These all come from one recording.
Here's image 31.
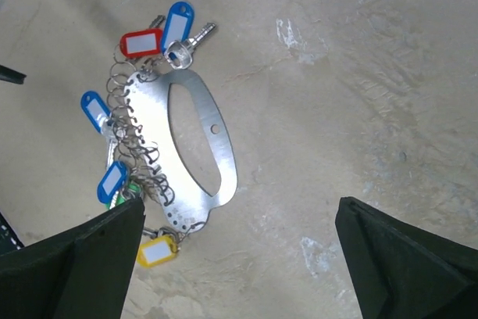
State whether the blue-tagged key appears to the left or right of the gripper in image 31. left
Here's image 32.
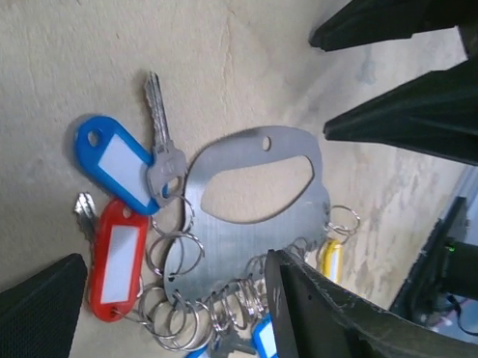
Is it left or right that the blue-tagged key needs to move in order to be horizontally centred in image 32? right
